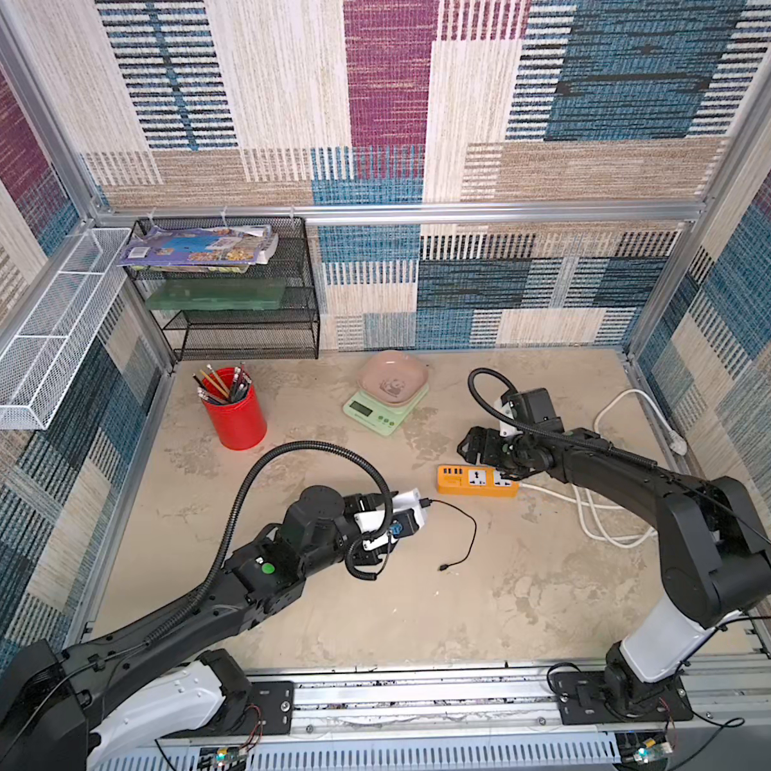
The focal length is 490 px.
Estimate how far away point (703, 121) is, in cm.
85.3
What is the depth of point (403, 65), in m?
0.771
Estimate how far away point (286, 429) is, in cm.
108.2
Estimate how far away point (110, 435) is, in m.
1.013
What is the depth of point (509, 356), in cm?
123.0
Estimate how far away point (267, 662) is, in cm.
79.6
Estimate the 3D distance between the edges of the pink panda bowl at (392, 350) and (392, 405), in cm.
13.5
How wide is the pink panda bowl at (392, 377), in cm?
15.7
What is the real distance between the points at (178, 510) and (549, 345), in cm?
96.8
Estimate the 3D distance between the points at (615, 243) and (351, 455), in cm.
83.2
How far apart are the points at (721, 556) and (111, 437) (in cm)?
104.9
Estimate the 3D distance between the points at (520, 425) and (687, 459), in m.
0.548
